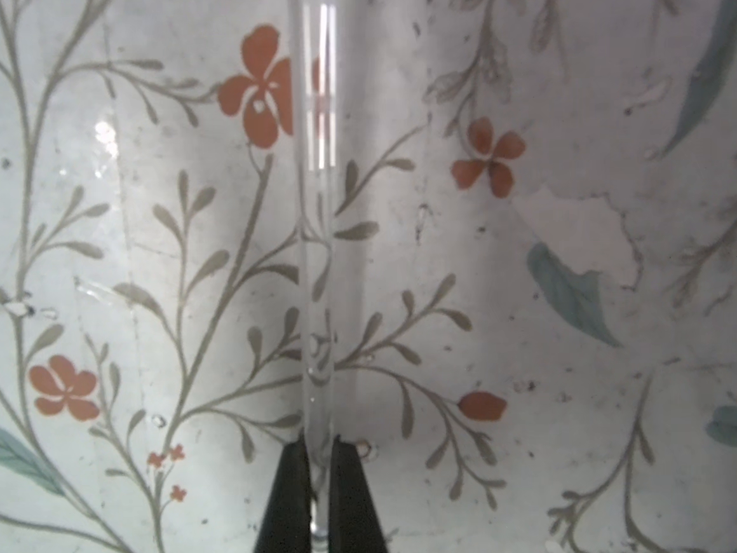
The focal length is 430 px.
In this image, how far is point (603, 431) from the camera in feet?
0.38

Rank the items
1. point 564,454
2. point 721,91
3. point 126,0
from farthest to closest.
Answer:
point 564,454 → point 721,91 → point 126,0

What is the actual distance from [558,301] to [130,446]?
0.340 feet

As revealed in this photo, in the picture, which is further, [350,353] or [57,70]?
[350,353]

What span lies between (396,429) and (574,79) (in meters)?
0.08

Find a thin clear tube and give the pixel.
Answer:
(317, 185)

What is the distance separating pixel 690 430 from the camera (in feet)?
0.39

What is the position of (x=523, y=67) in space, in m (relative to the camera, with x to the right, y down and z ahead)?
(0.030, -0.038, 0.083)

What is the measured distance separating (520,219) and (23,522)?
136mm

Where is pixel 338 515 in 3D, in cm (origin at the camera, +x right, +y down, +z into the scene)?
(-0.5, 3.7, 7.6)

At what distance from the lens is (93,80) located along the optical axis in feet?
0.24

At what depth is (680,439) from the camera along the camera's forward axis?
119 millimetres

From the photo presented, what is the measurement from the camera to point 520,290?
99mm

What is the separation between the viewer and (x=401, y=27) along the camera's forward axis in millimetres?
77

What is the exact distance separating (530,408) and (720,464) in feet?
0.17

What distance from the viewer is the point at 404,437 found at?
10.9 centimetres

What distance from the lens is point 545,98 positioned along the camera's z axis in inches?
3.36

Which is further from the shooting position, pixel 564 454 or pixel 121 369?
pixel 564 454
